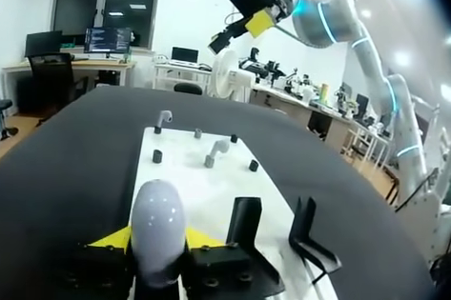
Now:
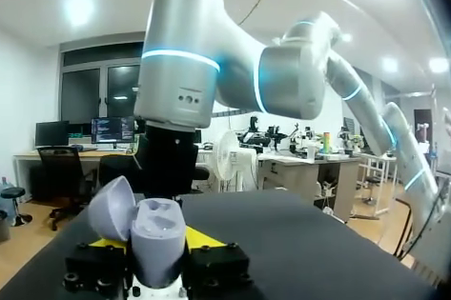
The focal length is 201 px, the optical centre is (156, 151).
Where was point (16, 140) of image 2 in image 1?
[5, 53]
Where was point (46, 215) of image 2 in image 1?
[32, 126]
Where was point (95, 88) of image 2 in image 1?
[93, 0]
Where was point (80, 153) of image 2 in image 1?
[72, 62]
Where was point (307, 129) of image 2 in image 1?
[305, 76]
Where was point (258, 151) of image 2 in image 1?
[255, 81]
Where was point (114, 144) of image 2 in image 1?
[107, 54]
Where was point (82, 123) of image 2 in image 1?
[75, 34]
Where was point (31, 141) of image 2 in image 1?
[21, 52]
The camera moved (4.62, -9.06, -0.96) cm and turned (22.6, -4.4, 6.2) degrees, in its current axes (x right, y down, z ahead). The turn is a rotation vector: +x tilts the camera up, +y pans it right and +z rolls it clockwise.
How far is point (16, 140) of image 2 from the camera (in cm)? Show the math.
Same point in image 1: (5, 53)
Lens distortion: too large to triangulate
Depth by eye ≈ 224.8 cm
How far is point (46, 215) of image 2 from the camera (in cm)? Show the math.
Same point in image 1: (32, 126)
Lens distortion: too large to triangulate
Depth by eye ≈ 207.4 cm
